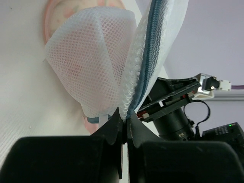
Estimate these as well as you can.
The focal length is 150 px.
**What is the depth value of pixel column 235, row 119?
1) 19.7 inches
2) 30.0 inches**
2)

**For this photo, is pixel column 169, row 76 or pixel column 39, row 54 closer to the camera?
1) pixel column 169, row 76
2) pixel column 39, row 54**
2)

**Which has more distance from the camera: pixel column 212, row 11 or pixel column 160, row 97?
1) pixel column 160, row 97
2) pixel column 212, row 11**
2)

**Tell me the distance from the viewpoint to pixel column 85, row 104.
1) 8.1 inches
2) 17.4 inches**
1)

**Pixel column 5, row 62 — depth?
1) 4.7 inches
2) 15.6 inches
3) 8.5 inches
4) 28.5 inches**
3)

**Measure pixel column 169, row 76 to pixel column 85, row 104, straight line.
1) 13.5 inches
2) 29.2 inches**
2)

**Estimate the distance that separates pixel column 235, row 119 and pixel column 39, row 54.
1) 3.4 inches
2) 16.3 inches
3) 35.7 inches
4) 7.5 inches**
3)

